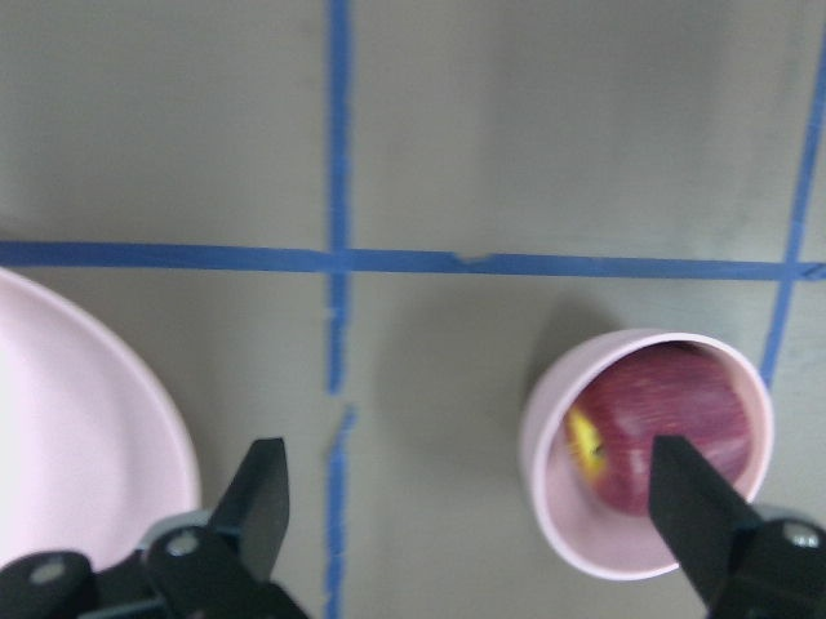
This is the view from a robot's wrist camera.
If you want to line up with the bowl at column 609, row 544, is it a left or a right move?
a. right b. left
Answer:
a
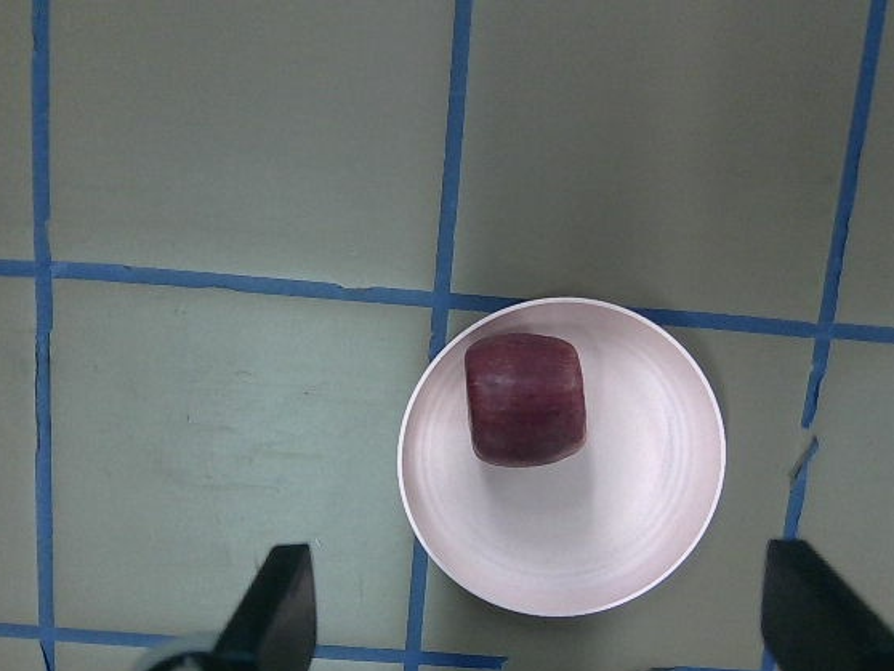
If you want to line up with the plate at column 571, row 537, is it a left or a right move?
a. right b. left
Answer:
a
